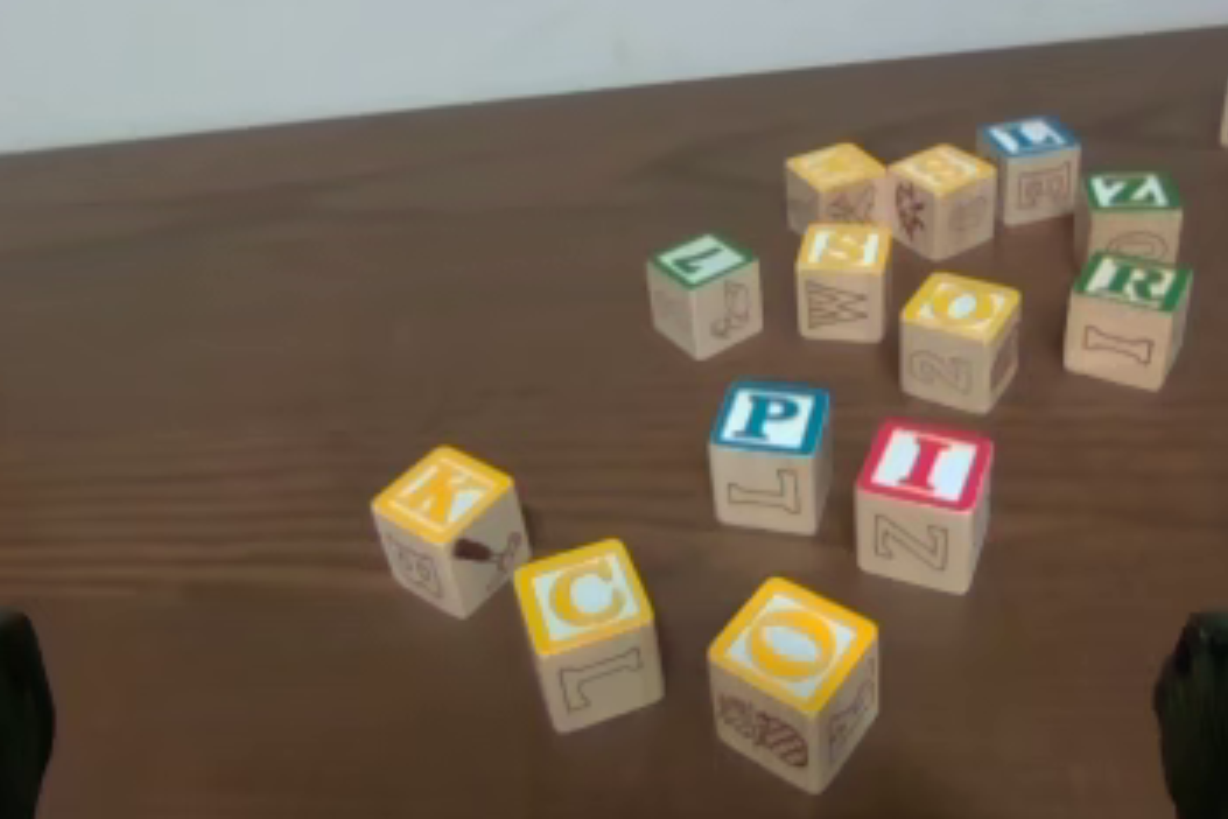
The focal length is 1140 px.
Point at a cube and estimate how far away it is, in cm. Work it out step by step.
Location: (799, 645)
Edge pixels: (721, 637), (871, 727)
Apparent size = sqrt((871 - 721)^2 + (727 - 637)^2) = 175 px
Real size: about 4.1 cm
Depth = focal length * real size / apparent size = 1140 * 4.1 / 175 = 26.7 cm
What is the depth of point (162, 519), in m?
0.371
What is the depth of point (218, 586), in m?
0.341
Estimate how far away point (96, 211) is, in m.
0.582
